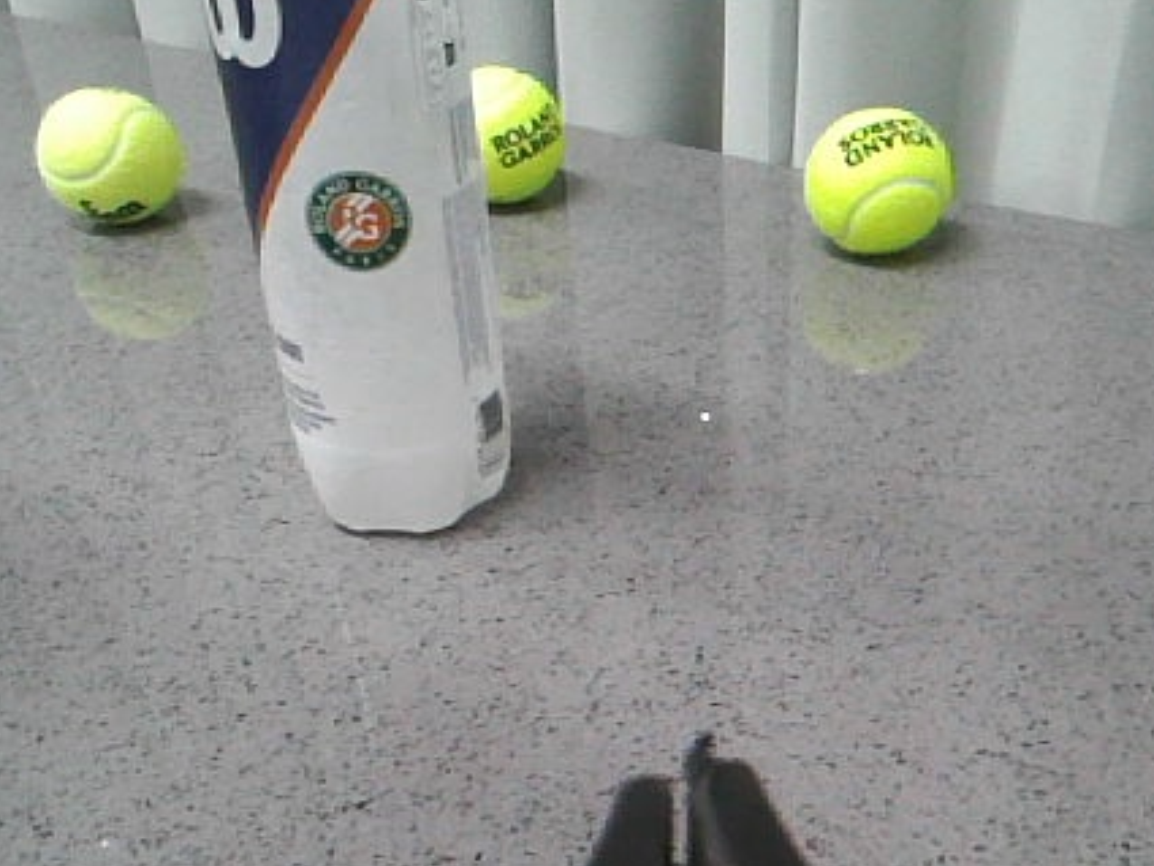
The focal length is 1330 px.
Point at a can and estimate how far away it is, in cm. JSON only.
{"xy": [332, 4], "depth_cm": 34.3}
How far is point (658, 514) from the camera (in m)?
0.461
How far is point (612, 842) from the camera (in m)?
0.098
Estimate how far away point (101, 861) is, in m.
0.339
